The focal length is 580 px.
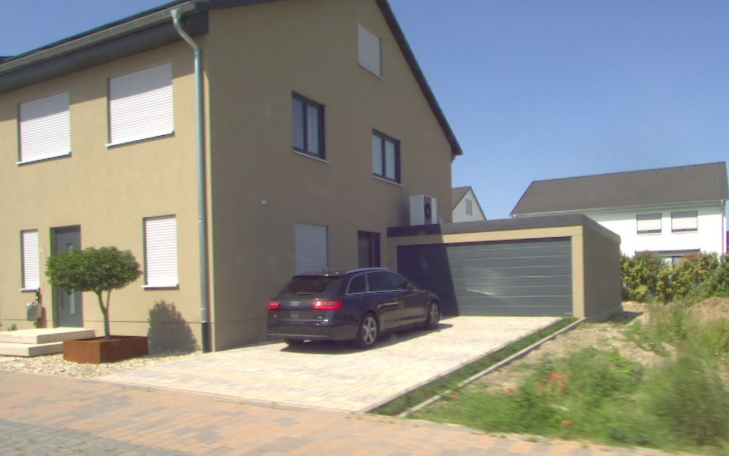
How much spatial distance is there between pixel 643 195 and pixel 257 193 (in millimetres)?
36174

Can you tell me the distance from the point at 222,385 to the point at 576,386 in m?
4.51

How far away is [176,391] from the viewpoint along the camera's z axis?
24.1ft

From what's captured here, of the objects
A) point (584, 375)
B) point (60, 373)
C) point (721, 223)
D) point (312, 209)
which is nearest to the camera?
point (584, 375)

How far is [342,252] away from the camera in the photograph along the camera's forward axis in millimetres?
14875

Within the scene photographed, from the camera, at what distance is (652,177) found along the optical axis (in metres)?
44.0

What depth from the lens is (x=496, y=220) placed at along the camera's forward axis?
51.3 feet

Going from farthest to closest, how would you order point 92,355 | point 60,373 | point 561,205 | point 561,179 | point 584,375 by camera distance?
1. point 561,179
2. point 561,205
3. point 92,355
4. point 60,373
5. point 584,375

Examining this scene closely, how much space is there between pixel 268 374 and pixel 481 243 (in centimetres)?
900

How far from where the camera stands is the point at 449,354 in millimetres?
9639

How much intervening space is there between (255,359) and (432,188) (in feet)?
39.9

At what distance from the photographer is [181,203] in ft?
37.1

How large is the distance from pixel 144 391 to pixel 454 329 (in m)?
7.48

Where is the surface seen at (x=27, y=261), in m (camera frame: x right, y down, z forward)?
(-7.95, 0.77, 13.78)

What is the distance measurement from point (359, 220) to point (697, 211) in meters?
31.4

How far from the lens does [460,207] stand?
5087 cm

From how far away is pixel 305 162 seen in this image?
13.7m

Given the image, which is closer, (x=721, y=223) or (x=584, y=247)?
(x=584, y=247)

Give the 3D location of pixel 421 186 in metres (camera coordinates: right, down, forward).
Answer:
(1.94, -1.32, 19.62)

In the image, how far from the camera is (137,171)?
472 inches

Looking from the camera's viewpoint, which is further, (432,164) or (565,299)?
(432,164)

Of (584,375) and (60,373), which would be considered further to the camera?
(60,373)

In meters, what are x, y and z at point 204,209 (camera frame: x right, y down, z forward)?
(-2.99, -0.32, 10.90)
